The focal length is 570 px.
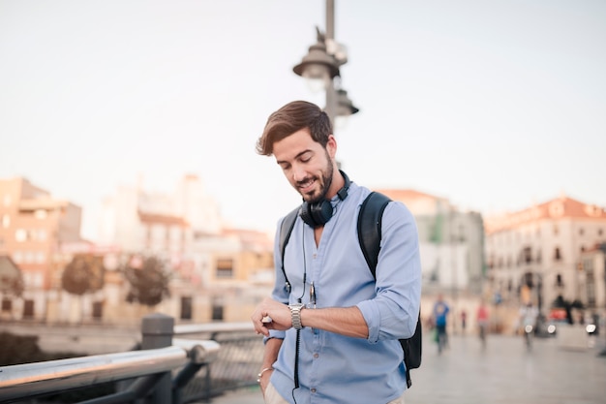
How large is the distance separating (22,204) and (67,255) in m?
8.37

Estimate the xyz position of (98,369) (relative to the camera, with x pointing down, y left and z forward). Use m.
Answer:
(0.72, 0.88, 2.44)

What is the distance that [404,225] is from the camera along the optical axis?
1604mm

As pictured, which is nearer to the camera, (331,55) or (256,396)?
(331,55)

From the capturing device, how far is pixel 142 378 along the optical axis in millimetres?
3229

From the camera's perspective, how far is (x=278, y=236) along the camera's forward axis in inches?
78.7

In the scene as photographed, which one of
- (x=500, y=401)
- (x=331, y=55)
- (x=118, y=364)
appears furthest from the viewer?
(x=500, y=401)

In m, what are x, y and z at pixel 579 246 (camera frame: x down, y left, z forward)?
(5.21, -32.34, 66.69)

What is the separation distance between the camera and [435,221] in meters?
59.1

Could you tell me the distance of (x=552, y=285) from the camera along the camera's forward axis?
68.6 meters

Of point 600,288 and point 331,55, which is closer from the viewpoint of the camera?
point 331,55

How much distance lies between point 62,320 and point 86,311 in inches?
116

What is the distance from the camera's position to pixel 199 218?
212 feet

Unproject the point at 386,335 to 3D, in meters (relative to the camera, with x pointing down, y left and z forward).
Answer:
(0.35, -0.22, 1.49)

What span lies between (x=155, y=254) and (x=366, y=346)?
5625 centimetres

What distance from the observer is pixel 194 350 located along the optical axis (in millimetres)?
3855

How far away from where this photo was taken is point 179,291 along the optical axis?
56406 mm

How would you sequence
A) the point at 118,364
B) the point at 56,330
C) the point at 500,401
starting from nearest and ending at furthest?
the point at 118,364, the point at 500,401, the point at 56,330

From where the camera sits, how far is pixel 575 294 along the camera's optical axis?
66.7m

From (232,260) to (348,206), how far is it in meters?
55.4

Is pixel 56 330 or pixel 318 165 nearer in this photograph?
pixel 318 165

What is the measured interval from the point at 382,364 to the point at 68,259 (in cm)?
6045

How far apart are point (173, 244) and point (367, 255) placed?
194ft
